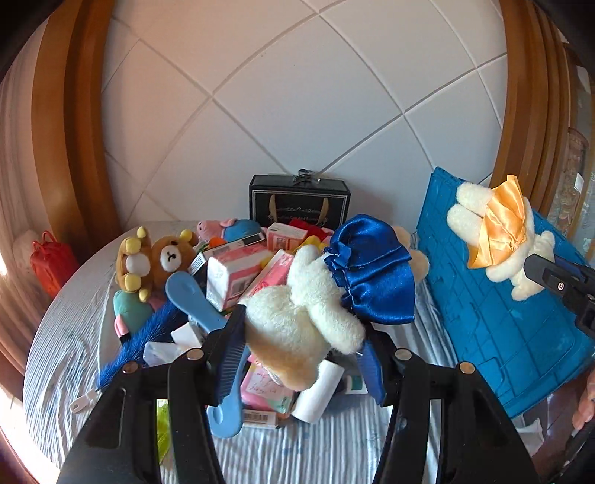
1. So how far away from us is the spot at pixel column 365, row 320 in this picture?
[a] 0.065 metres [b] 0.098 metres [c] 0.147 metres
[b] 0.098 metres
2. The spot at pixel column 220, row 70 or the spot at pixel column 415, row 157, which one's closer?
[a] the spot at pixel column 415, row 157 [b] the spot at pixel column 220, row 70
[b] the spot at pixel column 220, row 70
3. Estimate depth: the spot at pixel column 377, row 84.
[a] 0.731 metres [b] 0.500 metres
[b] 0.500 metres
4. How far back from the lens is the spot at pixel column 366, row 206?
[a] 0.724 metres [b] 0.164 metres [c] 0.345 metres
[a] 0.724 metres
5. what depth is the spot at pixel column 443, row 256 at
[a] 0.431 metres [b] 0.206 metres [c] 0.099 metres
[a] 0.431 metres
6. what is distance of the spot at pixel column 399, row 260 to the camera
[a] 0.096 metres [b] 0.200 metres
[a] 0.096 metres
